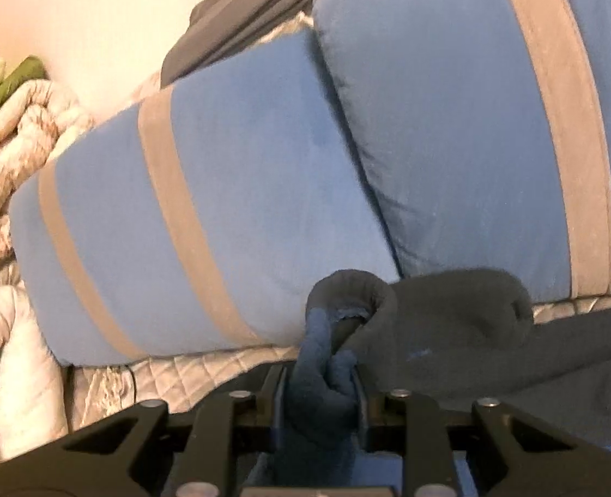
depth from camera for the bed at (187, 364)
Give it in millimetres.
About 537 mm from the camera.
Judging from the image, how far is the spot at pixel (134, 398) from the bed at (187, 364) in millimetres?
Roughly 110 mm.
The spot at pixel (161, 342) and the blue fleece hoodie at (590, 345): distance in millimetres?
Straight line: 491 mm.
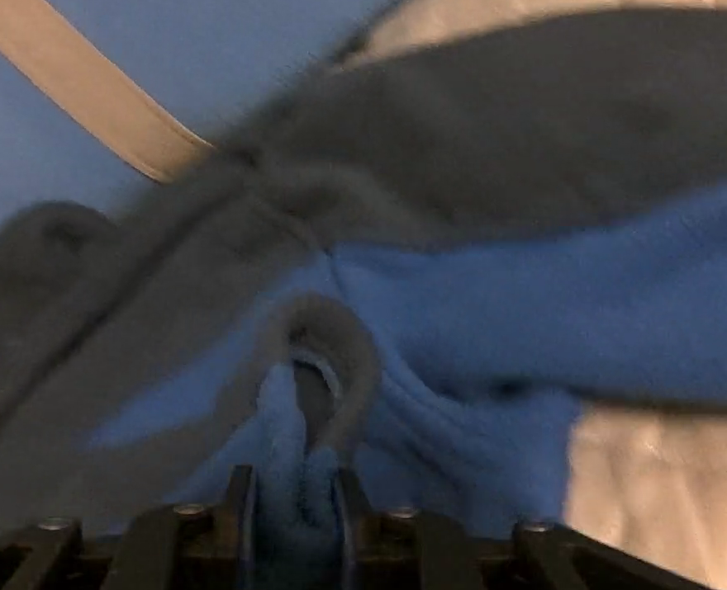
depth from camera for the spot at pixel (256, 11)
Give it in millimetres.
About 319 mm from the camera.
Judging from the image, how far is the spot at pixel (557, 172) from the fleece at (665, 290) in millimetres?
Roughly 68 mm.
The spot at pixel (487, 31) and the spot at pixel (571, 113): distance in millimetres?
Straight line: 61 mm.
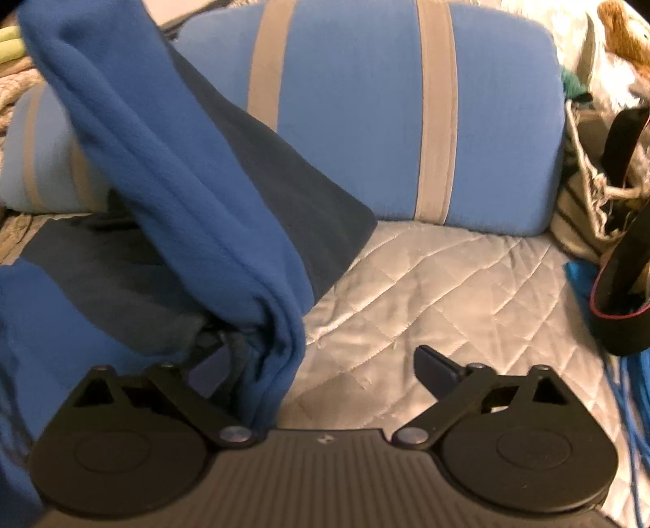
depth from camera for the spot at pixel (453, 200)
Give it in millimetres.
About 342 mm from the camera.
Judging from the image, how far is the spot at pixel (451, 257) from the quilted cover at (447, 284) in millimetres?
Roughly 44 mm.
The spot at pixel (295, 106) and the spot at pixel (516, 167): distance in millimetres?
Straight line: 286 mm.
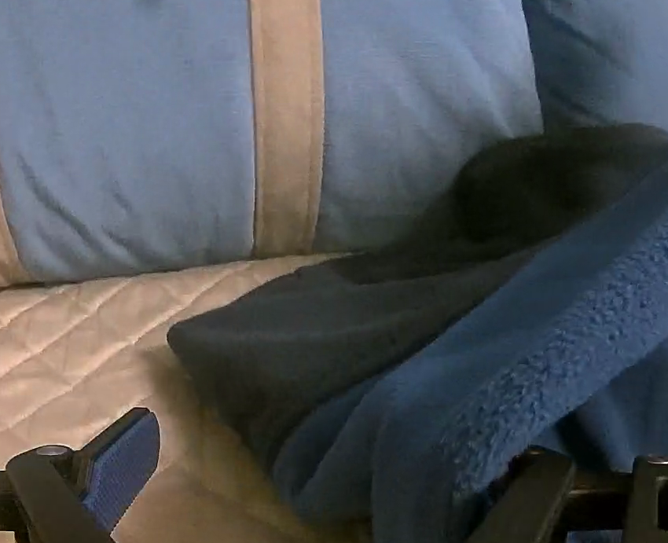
depth from camera for the quilted bed cover at (20, 346)
Give it in millimetres.
About 321 mm from the camera.
Judging from the image, how far is the quilted bed cover at (20, 346) from the spot at pixel (14, 268) in millimetres?
Roughly 53 mm.
The spot at pixel (377, 204) and the spot at pixel (94, 403): distance in millimetres?
Straight line: 211 mm.
